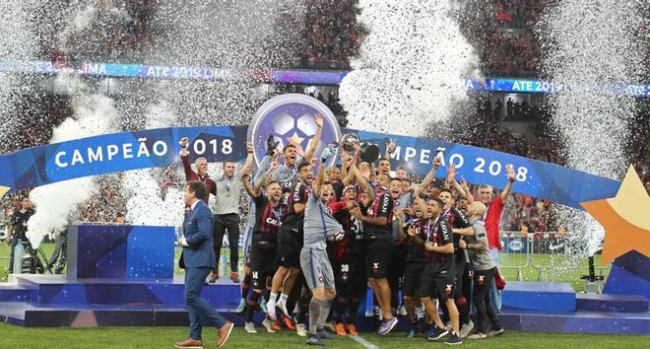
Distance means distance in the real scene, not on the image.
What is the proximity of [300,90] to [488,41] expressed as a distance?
25.5 ft

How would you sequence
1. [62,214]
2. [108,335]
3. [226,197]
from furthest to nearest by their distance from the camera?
[62,214] → [226,197] → [108,335]

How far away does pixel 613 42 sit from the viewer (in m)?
41.6

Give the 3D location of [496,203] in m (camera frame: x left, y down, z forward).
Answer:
(-2.15, 0.36, 13.76)

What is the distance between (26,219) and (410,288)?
943cm

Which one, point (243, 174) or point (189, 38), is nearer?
point (243, 174)

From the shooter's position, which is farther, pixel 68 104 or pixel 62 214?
pixel 68 104

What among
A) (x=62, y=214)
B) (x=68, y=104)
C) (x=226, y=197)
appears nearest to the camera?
(x=226, y=197)

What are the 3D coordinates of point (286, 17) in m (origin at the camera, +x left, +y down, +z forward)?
(1.54, -6.23, 43.62)

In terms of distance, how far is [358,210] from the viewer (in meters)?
12.4

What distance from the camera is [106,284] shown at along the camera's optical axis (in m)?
13.4

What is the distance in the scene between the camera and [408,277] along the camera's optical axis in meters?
12.6

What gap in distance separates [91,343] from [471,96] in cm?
3263

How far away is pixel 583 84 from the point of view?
137ft

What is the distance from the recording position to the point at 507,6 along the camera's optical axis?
45.3 metres

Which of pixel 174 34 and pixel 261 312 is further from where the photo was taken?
pixel 174 34

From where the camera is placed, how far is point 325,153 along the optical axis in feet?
38.7

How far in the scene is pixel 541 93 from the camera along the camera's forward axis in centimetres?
4381

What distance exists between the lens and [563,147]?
43.7 m

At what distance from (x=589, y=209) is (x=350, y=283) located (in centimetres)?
462

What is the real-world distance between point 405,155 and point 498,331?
382 centimetres

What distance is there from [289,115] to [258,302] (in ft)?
10.6

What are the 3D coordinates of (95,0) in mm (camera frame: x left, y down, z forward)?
(8989, -6795, 43000)
